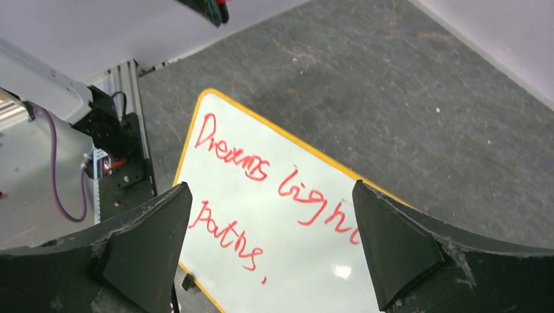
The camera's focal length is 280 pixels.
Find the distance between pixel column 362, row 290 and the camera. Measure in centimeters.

It's 27.9 centimeters away.

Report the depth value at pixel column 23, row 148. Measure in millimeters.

I'd say 701 millimeters.

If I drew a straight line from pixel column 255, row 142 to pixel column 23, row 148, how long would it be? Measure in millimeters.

Close to 706 millimeters.

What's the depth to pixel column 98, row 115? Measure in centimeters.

Pixel column 98, row 115 sits about 50.2 centimeters away.

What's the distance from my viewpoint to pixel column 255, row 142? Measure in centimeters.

Around 34.0 centimeters.

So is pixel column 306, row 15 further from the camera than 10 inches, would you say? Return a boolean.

True

